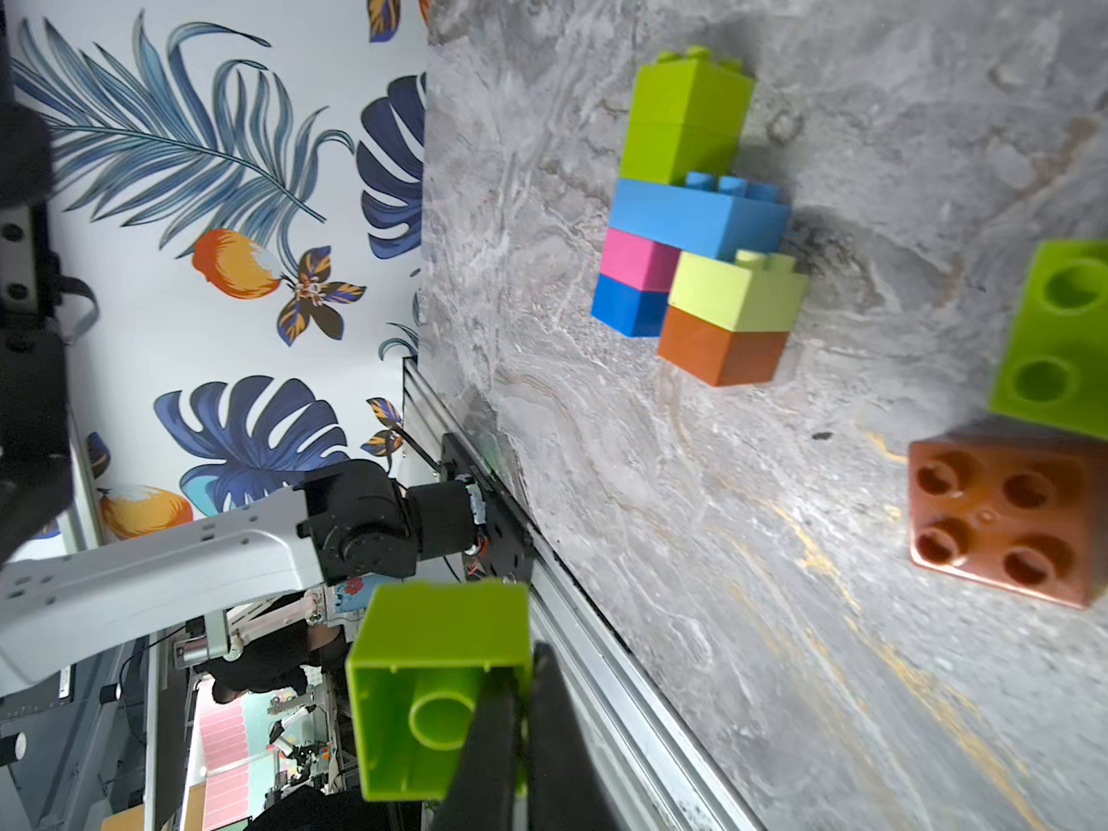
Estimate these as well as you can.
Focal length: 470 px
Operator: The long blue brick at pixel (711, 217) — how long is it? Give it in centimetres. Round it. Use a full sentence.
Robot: End to end, the long blue brick at pixel (711, 217) spans about 7 centimetres.
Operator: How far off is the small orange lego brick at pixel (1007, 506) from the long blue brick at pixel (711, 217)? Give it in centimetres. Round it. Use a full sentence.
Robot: The Euclidean distance from the long blue brick at pixel (711, 217) to the small orange lego brick at pixel (1007, 506) measures 11 centimetres.
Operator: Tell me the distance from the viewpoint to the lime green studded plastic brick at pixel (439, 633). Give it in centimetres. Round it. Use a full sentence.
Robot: The camera is separated from the lime green studded plastic brick at pixel (439, 633) by 9 centimetres.
